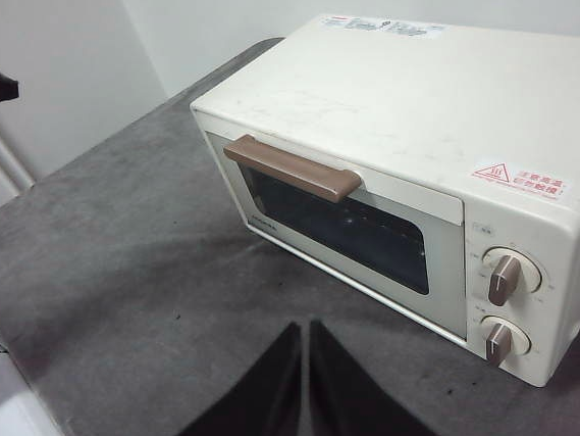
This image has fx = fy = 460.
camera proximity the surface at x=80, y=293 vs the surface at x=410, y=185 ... The surface at x=410, y=185
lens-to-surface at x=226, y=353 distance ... 18.9 inches
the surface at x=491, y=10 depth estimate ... 27.3 inches
